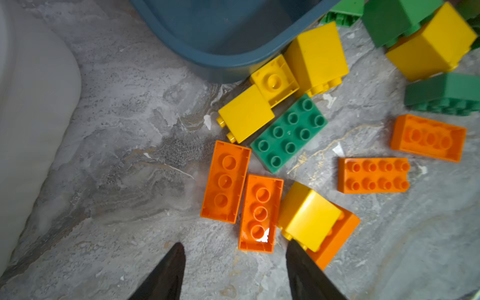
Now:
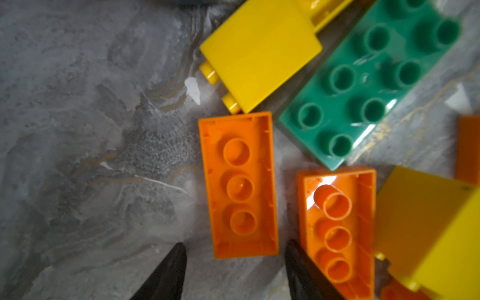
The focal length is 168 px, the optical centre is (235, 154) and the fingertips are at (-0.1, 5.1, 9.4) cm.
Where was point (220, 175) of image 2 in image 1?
[217, 173]
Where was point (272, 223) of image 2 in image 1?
[236, 205]
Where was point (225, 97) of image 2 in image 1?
[228, 134]
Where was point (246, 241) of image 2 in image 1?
[220, 211]
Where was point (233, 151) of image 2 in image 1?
[227, 161]
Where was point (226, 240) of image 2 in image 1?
[209, 208]
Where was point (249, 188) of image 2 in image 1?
[229, 183]
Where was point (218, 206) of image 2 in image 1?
[210, 189]
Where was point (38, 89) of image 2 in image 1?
[116, 105]
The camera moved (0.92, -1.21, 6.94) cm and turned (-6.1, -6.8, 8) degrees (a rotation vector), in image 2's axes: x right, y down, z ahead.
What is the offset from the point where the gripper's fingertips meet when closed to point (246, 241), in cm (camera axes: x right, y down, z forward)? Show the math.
Match in image 1: (220, 211)
Lens distortion: small
Without the rotation = (220, 211) rotated by (6.1, 6.8, -8) degrees = (247, 192)
Shift in y = 192 - 241 = -49 px
Pixels from centre = 192 - 154 = 38 px
Depth = (focal length * move down - pixels from centre * move ahead) / shift = (168 * (-1.21) - 38 * 6.94) / (-49) = (-203.28 - 263.72) / (-49) = -467 / (-49) = 9.5 cm
Right of the camera ~ 0.7 cm
Down from the camera ~ 4.6 cm
From the fingertips = (right, down, depth) - fingertips = (0.7, 4.6, 9.5) - (-0.1, 5.1, 9.4) = (0.8, -0.5, 0.1) cm
Between the fingers? yes
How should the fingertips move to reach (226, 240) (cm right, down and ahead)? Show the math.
Match in image 1: (209, 208)
Lens distortion: small
Without the rotation = (209, 208) rotated by (6.1, 6.8, -8) degrees = (236, 190)
Shift in y = 190 - 240 = -50 px
Pixels from centre = 190 - 154 = 36 px
Depth = (focal length * move down - pixels from centre * move ahead) / shift = (168 * (-1.21) - 36 * 6.94) / (-50) = (-203.28 - 249.84) / (-50) = -453.12 / (-50) = 9.1 cm
Right of the camera ~ -0.4 cm
Down from the camera ~ 4.3 cm
From the fingertips = (right, down, depth) - fingertips = (-0.4, 4.3, 9.1) - (-0.1, 5.1, 9.4) = (-0.3, -0.8, -0.3) cm
Between the fingers? yes
